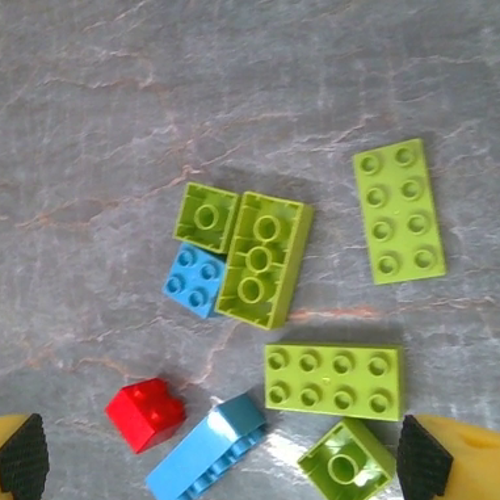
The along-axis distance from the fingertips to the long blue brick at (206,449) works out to 11.5 cm.
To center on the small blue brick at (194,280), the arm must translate left.
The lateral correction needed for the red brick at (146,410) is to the left.
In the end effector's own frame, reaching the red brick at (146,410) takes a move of 4.0 cm to the left, 13.0 cm down and 14.3 cm forward.
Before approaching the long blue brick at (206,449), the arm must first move 0.7 cm to the left and 13.0 cm down.
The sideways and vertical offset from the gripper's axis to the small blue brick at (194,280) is 1.4 cm to the left and 6.6 cm down.
